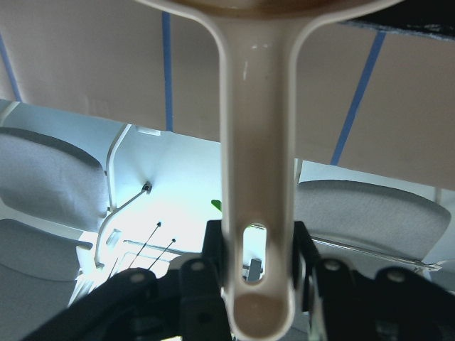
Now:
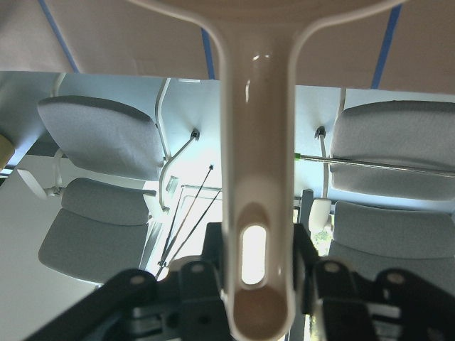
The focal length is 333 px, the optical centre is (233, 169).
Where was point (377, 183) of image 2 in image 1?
hidden
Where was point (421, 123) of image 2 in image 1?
[371, 205]
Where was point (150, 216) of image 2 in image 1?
[80, 272]
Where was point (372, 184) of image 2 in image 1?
hidden
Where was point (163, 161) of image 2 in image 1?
[107, 212]
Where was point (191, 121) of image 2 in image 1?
[145, 174]
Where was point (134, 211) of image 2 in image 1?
[62, 264]
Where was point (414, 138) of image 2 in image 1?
[364, 219]
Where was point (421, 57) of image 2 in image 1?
[380, 139]
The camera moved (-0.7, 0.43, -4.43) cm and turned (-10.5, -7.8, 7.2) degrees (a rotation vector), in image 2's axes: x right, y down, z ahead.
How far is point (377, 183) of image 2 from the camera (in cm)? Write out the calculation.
Same point in image 1: hidden, so can't triangulate
Depth ≈ 110.2 cm
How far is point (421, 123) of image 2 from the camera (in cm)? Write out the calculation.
Same point in image 1: (371, 205)
Lens distortion: small
Corrected for the turn = (371, 205) rotated by (10.5, 7.8, -7.2) degrees = (428, 122)
Disparity in x = 428 - 421 = 7 px, too small to triangulate
Depth ≈ 95.4 cm
